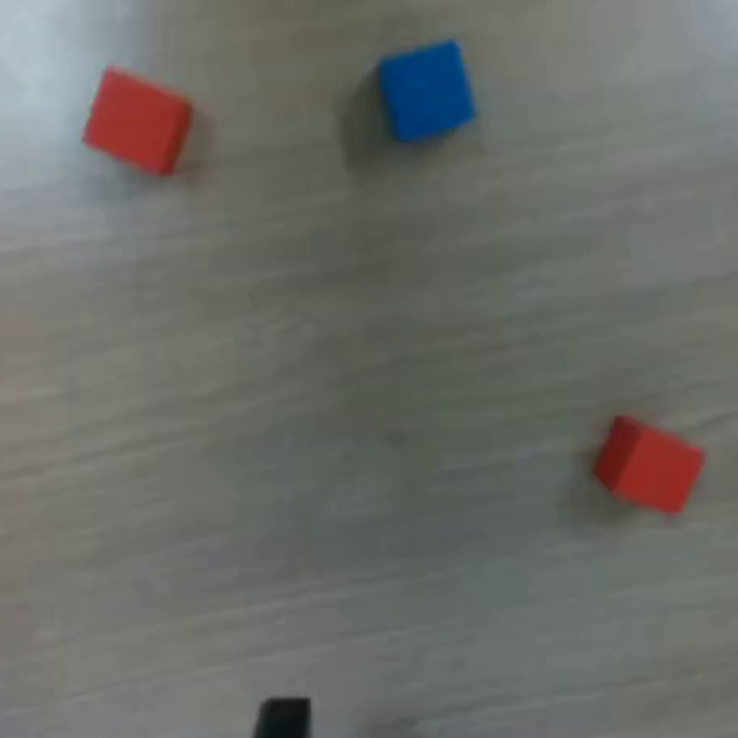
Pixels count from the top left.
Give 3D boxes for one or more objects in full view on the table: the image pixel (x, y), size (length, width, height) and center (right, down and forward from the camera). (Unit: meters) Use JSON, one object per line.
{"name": "red cube", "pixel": [644, 465], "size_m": [0.029, 0.026, 0.025], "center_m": [0.099, 0.033, 0.351]}

